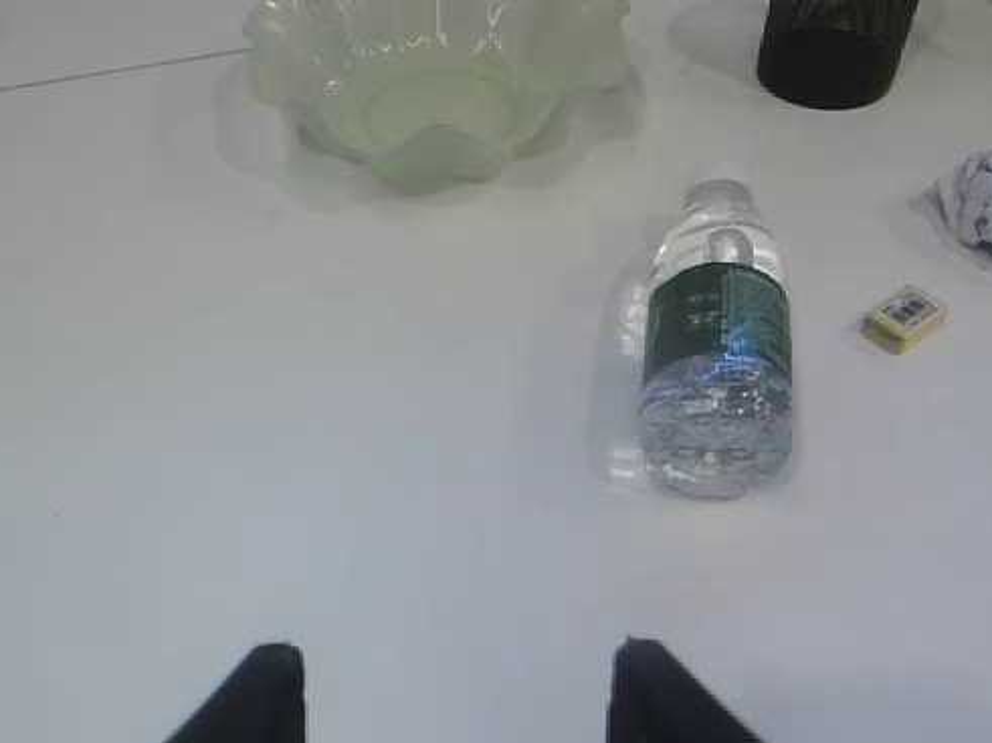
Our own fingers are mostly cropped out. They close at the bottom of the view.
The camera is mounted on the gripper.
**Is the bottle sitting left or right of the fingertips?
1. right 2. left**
1

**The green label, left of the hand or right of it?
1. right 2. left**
1

